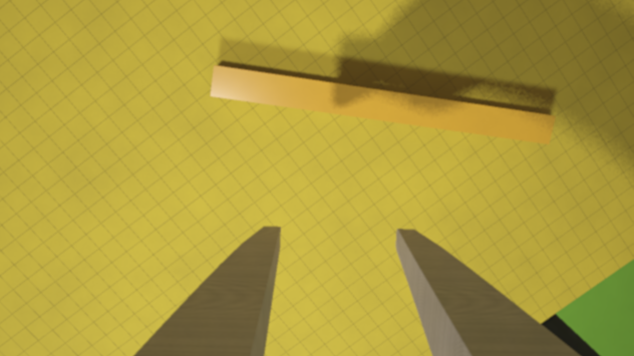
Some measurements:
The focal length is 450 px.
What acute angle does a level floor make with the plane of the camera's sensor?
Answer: 15°
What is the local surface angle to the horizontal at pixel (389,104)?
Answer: 0°
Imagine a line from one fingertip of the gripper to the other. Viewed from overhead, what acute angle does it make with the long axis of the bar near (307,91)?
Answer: 7°
